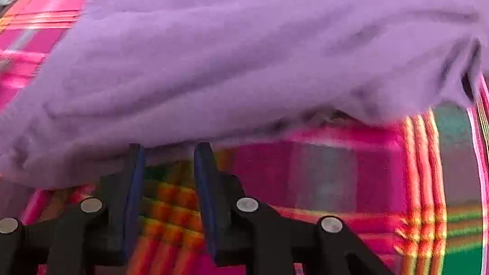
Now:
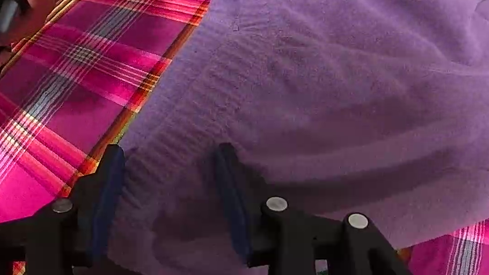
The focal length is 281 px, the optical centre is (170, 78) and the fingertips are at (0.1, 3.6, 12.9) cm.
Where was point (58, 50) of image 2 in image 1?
out of view
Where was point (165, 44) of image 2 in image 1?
[48, 45]
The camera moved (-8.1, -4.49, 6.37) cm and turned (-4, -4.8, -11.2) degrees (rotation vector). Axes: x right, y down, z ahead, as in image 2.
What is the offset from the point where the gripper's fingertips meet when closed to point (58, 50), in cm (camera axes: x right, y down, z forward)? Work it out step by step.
Same point in image 1: out of view, so can't triangulate
Depth ≈ 20.3 cm
Right of the camera ≈ -8.6 cm
Down from the camera ≈ -2.2 cm
From the fingertips = (right, down, depth) - fingertips = (-8.6, -2.2, 20.3) - (0.1, 3.6, 12.9) = (-8.7, -5.8, 7.4) cm
Between the fingers? no
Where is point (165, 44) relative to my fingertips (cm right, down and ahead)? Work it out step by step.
Same point in image 1: (48, 45)
Lens distortion: too large to triangulate
Depth ≈ 18.7 cm
Right of the camera = (x - centre x) × depth / focal length = (165 - 170) × 18.7 / 281 = -0.3 cm
Down from the camera = (y - centre y) × depth / focal length = (44 - 78) × 18.7 / 281 = -2.3 cm
From the fingertips = (right, down, depth) - fingertips = (-0.3, -2.3, 18.7) - (0.1, 3.6, 12.9) = (-0.4, -5.9, 5.8) cm
Between the fingers? no
